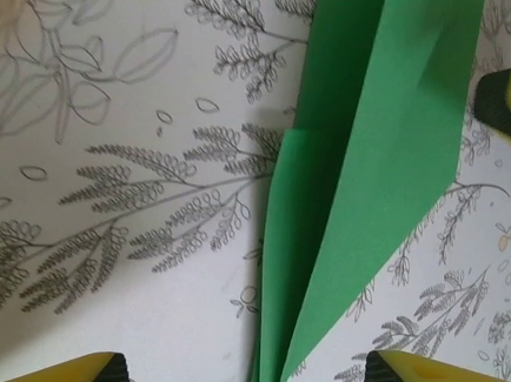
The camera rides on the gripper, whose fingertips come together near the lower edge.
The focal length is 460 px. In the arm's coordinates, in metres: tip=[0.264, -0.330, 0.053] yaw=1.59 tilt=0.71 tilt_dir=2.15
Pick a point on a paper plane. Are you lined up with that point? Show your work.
Paper plane: at (364, 168)
Spot straight below the gripper: (163, 320)
Offset right in the picture: about 0.062 m
Offset up in the picture: about 0.040 m
Picture right, in the arm's axes = (cos(yaw), sin(yaw)) = (cos(1.59), sin(1.59)) = (-0.019, 1.000)
Picture up, in the arm's axes = (-sin(yaw), cos(yaw)) = (-1.000, -0.019)
Move = offset right * picture right + offset up * picture up = 0.062 * (-0.019, 1.000) + 0.040 * (-1.000, -0.019) = (-0.041, 0.061) m
Goal = tip + move = (0.264, -0.330) + (-0.041, 0.061) = (0.223, -0.269) m
Distance to move = sqrt((-0.041)^2 + 0.061^2) = 0.073 m
Lined up (within 0.02 m)? 0.073 >= 0.02, so no
